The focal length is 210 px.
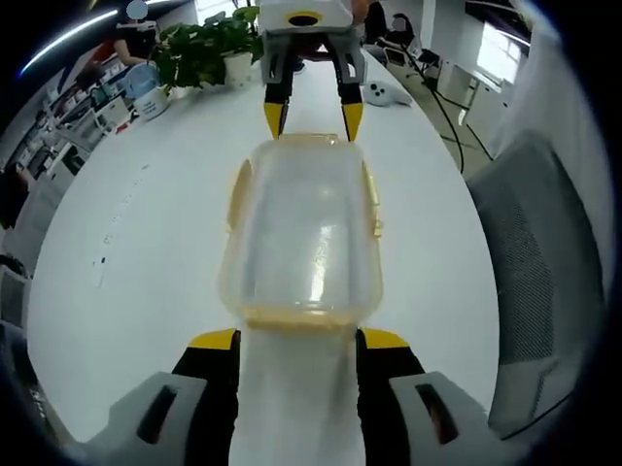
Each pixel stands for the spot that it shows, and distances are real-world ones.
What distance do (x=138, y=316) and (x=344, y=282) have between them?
25.2 cm

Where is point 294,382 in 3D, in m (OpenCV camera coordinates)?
(-0.010, 0.133, 0.150)

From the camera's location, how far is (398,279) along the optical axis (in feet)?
0.645

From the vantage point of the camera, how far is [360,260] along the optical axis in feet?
0.669

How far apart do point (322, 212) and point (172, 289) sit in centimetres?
19.8

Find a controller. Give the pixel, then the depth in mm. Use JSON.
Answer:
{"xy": [387, 93], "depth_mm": 360}

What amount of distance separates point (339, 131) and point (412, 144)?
136 mm

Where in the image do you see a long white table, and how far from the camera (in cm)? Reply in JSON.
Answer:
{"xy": [136, 243], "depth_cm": 22.6}

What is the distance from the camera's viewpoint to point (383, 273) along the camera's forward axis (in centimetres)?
20.0

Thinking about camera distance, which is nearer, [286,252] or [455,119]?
[286,252]

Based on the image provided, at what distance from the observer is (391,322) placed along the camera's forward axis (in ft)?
0.573

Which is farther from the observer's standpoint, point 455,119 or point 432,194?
point 455,119

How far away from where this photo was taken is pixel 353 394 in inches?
5.59

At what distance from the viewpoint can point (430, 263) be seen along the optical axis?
20.3 centimetres

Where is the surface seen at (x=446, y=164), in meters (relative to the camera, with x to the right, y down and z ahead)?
(0.249, -0.126, 0.288)

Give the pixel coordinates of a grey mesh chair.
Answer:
(544,282)

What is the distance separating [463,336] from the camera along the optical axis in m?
0.157

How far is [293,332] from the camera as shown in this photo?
17.4cm

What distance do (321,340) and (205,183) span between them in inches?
10.09

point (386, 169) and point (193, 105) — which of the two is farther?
point (193, 105)
